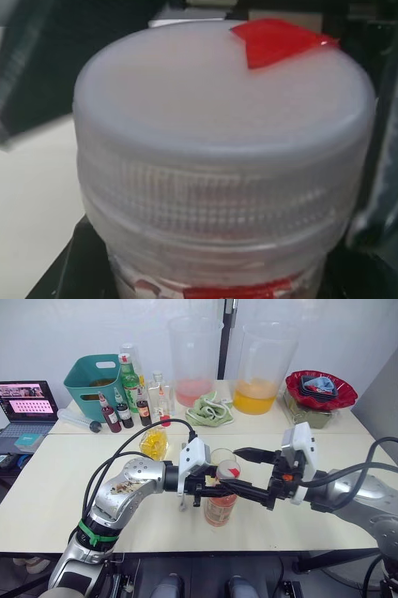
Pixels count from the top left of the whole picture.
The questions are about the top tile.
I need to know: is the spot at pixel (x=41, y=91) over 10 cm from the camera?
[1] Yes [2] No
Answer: [2]
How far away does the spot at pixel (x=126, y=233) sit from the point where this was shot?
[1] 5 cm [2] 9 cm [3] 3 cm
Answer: [1]
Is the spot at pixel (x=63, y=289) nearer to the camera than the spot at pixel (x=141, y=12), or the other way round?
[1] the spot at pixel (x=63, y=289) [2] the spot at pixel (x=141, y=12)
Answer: [1]
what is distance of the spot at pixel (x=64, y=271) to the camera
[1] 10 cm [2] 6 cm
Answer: [2]
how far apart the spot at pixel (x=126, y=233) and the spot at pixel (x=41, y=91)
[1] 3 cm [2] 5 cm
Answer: [1]
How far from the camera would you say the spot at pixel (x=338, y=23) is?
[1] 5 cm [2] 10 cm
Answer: [2]
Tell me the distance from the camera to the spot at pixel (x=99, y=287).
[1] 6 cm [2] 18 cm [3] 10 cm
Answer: [1]
